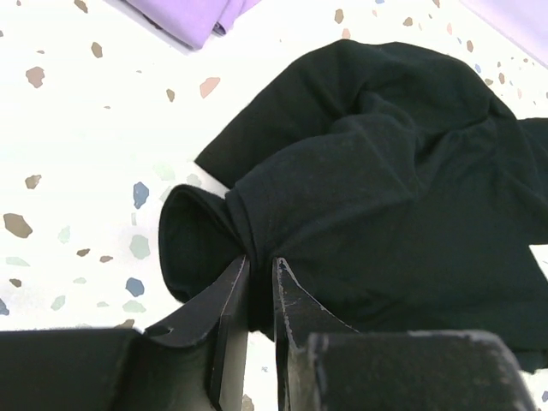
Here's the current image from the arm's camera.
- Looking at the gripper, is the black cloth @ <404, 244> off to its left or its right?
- right
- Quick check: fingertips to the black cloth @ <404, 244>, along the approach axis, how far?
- 125mm
